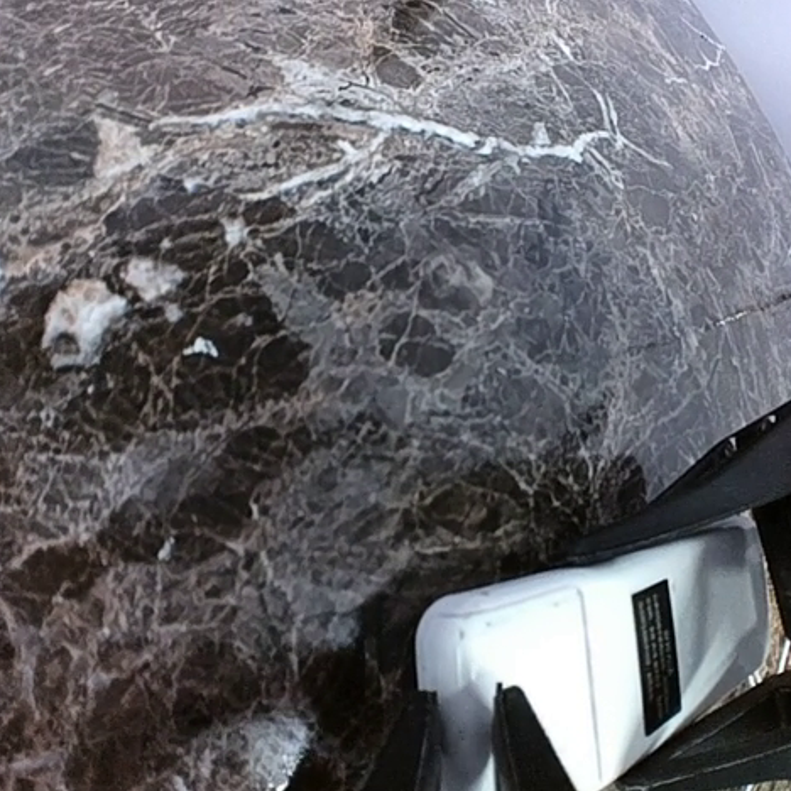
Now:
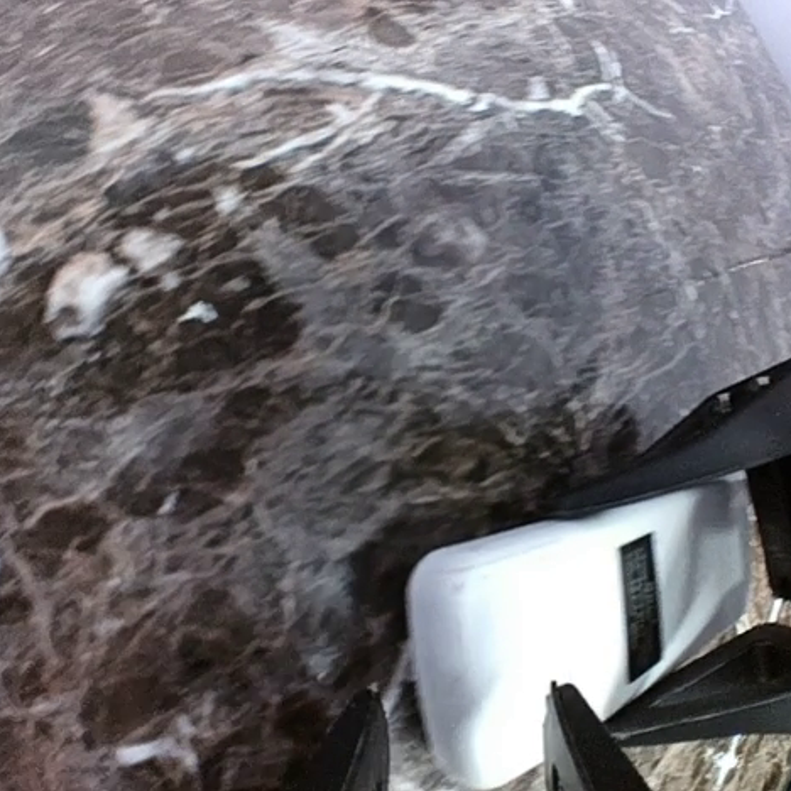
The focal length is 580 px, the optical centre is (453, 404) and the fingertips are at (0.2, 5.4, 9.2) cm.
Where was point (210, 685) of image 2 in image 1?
[208, 745]
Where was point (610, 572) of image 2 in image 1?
[626, 619]
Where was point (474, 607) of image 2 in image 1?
[480, 656]
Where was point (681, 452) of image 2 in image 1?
[694, 491]
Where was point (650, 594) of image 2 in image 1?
[665, 642]
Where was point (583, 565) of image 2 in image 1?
[597, 612]
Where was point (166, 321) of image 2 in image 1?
[168, 355]
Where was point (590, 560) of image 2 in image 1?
[605, 606]
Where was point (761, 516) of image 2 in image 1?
[772, 561]
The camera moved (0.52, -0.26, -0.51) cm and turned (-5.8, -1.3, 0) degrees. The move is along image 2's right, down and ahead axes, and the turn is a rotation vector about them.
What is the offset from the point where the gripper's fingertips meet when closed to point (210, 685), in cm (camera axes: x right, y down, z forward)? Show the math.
Match in image 1: (208, 745)
Lens distortion: too large to triangulate
Depth ~ 9.0 cm
Right of the camera ~ -4.4 cm
Down from the camera ~ 5.1 cm
From the fingertips = (right, down, depth) - fingertips = (-4.4, 5.1, 9.0) - (0.2, 5.4, 9.2) = (-4.6, -0.3, -0.2) cm
Between the fingers? maybe
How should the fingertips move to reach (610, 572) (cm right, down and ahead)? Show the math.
Match in image 1: (626, 619)
Lens distortion: too large to triangulate
Depth ~ 12.9 cm
Right of the camera ~ 3.7 cm
Down from the camera ~ 3.9 cm
From the fingertips = (right, down, depth) - fingertips = (3.7, 3.9, 12.9) - (0.2, 5.4, 9.2) = (3.5, -1.5, 3.7) cm
Between the fingers? no
